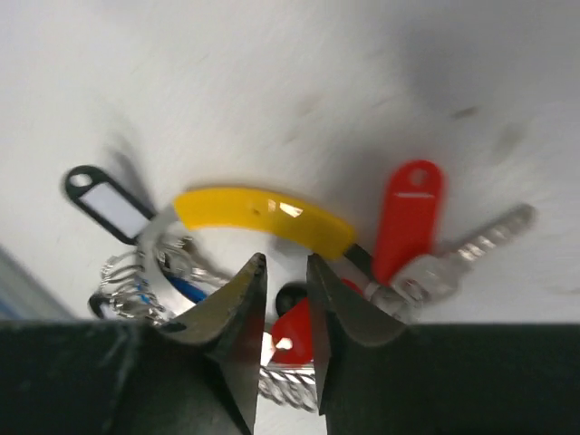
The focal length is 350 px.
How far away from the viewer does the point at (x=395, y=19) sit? approximately 0.11 metres
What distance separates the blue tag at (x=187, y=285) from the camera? approximately 0.17 metres
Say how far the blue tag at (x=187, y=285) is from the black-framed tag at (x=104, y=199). approximately 0.06 metres
